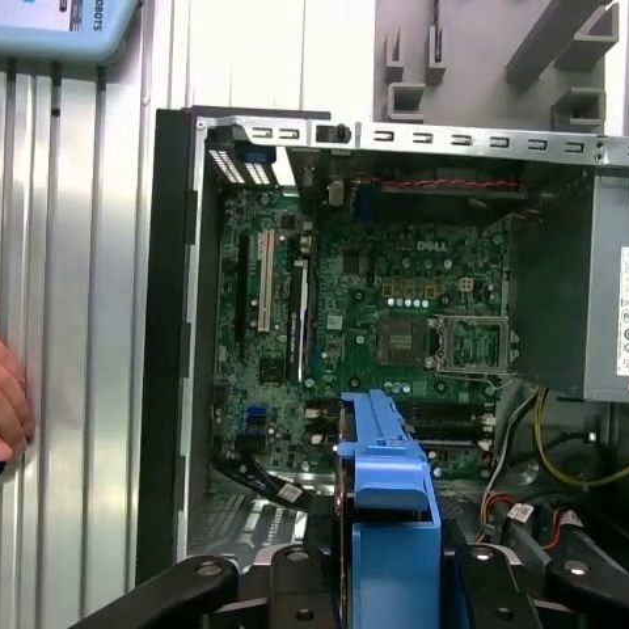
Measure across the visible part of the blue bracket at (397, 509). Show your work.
True size ~ 2.1 cm
Edges: (355, 513), (436, 507)
Size in the image = sqrt((436 - 355)**2 + (513 - 507)**2) = 81 px
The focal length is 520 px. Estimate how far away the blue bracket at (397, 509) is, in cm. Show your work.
Depth = focal length * true size / size in the image = 520 * 2.1 / 81 = 13.5 cm
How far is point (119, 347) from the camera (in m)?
0.47
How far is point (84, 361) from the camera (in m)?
0.47
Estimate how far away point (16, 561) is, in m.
0.46
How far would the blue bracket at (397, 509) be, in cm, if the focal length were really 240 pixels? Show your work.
Depth = focal length * true size / size in the image = 240 * 2.1 / 81 = 6.2 cm
